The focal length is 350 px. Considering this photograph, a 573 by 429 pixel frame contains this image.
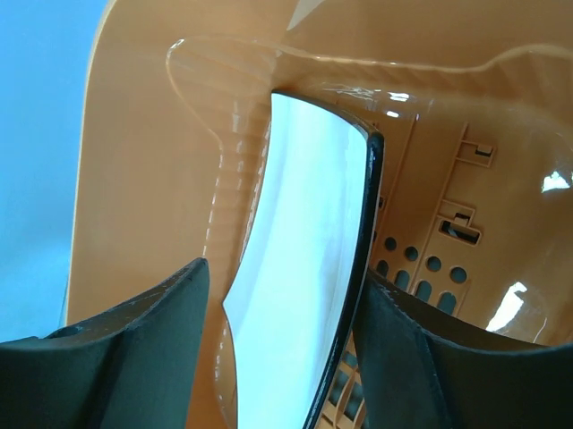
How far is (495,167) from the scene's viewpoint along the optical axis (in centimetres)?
19.8

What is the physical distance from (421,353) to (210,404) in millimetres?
343

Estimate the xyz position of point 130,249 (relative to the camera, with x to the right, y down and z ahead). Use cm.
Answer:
(-12.2, 2.5, 27.4)

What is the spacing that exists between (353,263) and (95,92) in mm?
192

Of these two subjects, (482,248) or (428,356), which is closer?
(428,356)

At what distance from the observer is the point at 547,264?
0.600 feet

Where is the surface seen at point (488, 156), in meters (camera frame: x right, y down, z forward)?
(0.117, -0.035, 0.201)

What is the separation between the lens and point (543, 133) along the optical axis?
0.182m

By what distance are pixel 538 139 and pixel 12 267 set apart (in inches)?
26.72

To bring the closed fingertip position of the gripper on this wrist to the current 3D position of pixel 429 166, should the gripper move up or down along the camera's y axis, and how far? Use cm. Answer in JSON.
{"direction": "up", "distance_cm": 5.3}

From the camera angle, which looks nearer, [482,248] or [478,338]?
[478,338]

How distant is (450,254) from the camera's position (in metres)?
0.216

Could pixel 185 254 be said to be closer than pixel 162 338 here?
No

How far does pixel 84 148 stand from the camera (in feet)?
0.731

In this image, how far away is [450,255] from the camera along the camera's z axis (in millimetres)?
217

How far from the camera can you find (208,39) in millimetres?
220

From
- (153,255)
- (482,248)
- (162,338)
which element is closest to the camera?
(162,338)

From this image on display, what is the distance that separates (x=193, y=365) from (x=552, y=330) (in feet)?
0.598

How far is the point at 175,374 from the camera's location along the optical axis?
0.331 ft

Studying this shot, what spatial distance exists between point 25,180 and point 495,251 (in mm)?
655

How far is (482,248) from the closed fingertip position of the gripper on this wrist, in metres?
0.131

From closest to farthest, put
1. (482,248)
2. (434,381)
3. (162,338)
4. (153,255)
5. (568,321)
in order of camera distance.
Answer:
(434,381) < (162,338) < (568,321) < (482,248) < (153,255)

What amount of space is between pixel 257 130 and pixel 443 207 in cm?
16.7

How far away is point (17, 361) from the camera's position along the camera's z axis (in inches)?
1.68

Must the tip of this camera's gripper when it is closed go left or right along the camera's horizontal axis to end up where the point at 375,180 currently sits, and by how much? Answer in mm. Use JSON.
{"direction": "right", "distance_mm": 32}

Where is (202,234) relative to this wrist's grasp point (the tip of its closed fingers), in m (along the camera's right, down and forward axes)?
(-0.072, -0.005, 0.169)

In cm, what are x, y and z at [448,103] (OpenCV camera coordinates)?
(9.9, -7.0, 21.2)
